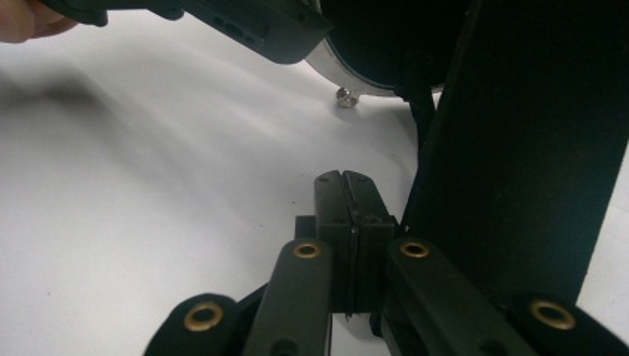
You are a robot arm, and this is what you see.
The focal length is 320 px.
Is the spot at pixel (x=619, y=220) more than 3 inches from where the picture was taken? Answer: yes
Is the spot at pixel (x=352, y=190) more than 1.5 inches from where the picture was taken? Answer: yes
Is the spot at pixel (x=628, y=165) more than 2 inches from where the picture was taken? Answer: yes
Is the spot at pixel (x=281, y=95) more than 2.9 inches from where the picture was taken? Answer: yes
